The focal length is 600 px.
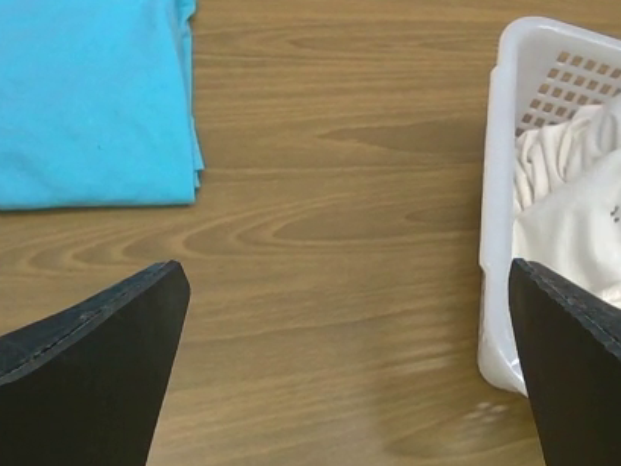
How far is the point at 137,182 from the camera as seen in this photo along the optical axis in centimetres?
37.6

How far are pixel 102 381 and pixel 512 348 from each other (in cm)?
20.8

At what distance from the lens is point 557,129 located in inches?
15.83

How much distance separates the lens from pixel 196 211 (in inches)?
15.41

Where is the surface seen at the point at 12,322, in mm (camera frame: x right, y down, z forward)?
(-162, 49, 343)

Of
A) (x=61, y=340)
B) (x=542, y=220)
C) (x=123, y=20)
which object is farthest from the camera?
(x=123, y=20)

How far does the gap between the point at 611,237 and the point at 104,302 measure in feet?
0.959

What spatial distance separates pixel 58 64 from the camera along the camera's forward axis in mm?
402

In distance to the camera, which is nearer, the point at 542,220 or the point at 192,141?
the point at 542,220

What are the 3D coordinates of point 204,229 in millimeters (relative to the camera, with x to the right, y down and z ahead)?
(-67, -2, 387)

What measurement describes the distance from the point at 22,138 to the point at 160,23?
0.406 feet

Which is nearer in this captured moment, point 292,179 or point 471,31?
point 292,179

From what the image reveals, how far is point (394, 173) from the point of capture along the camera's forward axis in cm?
43.2

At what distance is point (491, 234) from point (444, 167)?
15.3cm

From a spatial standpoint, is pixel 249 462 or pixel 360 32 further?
pixel 360 32

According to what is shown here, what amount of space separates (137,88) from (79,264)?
12.1cm

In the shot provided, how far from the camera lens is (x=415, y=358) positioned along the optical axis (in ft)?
1.214

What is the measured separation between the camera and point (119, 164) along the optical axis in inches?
14.84

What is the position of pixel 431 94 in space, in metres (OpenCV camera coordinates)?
(0.100, -0.113, 0.475)

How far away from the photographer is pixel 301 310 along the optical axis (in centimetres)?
37.3

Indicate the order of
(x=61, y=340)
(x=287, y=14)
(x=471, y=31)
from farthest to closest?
(x=471, y=31) → (x=287, y=14) → (x=61, y=340)

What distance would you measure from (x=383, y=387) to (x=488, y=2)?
38.5cm

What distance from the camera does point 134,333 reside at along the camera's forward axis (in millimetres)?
124
